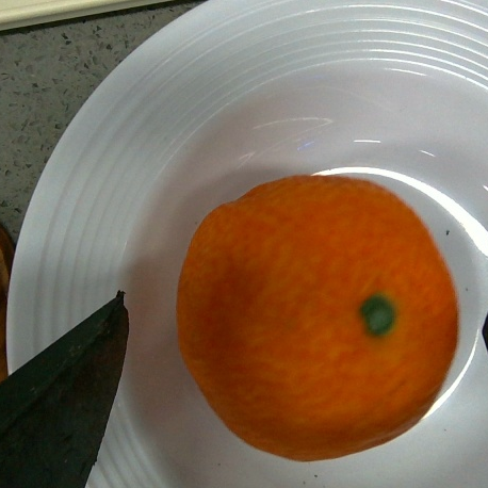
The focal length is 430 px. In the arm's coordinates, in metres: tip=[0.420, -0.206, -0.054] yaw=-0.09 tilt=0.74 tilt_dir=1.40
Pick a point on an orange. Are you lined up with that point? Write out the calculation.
Orange: pixel (315, 315)
Spot straight below the gripper: (305, 315)
Error right in the image ≈ -0.002 m
Error up in the image ≈ 0.000 m
Image right, in the arm's axes = (cos(yaw), sin(yaw)) = (cos(-0.09), sin(-0.09)) = (0.996, -0.090)
Image up, in the arm's axes = (-sin(yaw), cos(yaw)) = (0.090, 0.996)
Move = error right · image right + error up · image up = -0.002 · (0.996, -0.090) + 0.000 · (0.090, 0.996) = (-0.002, 0.000) m
New position = tip + move = (0.420, -0.206) + (-0.002, 0.000) = (0.418, -0.206) m
Length of the move = √((-0.002)² + 0.000²) = 0.002 m
Lined up (within 0.02 m)? 0.002 < 0.02, so yes
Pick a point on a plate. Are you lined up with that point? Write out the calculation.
Plate: pixel (241, 115)
Spot straight below the gripper: (305, 315)
Error right in the image ≈ -0.017 m
Error up in the image ≈ 0.062 m
Image right, in the arm's axes = (cos(yaw), sin(yaw)) = (cos(-0.09), sin(-0.09)) = (0.996, -0.090)
Image up, in the arm's axes = (-sin(yaw), cos(yaw)) = (0.090, 0.996)
Move = error right · image right + error up · image up = -0.017 · (0.996, -0.090) + 0.062 · (0.090, 0.996) = (-0.011, 0.063) m
New position = tip + move = (0.420, -0.206) + (-0.011, 0.063) = (0.409, -0.143) m
Length of the move = √((-0.011)² + 0.063²) = 0.064 m
Lined up (within 0.02 m)? 0.064 ≥ 0.02, so no
